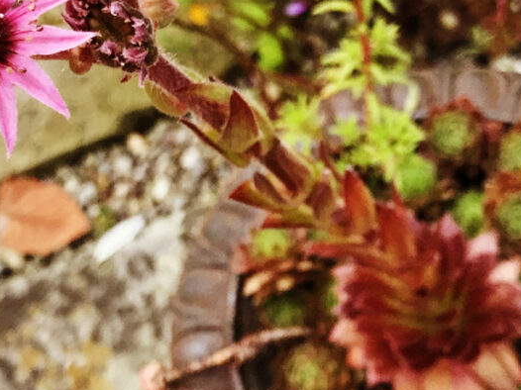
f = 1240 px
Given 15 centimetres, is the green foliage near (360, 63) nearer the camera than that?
no

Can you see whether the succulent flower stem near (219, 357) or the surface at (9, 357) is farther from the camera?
the surface at (9, 357)

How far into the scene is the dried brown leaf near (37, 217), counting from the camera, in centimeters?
44.4 centimetres

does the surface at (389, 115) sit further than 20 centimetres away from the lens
yes

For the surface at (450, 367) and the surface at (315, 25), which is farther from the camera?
the surface at (315, 25)

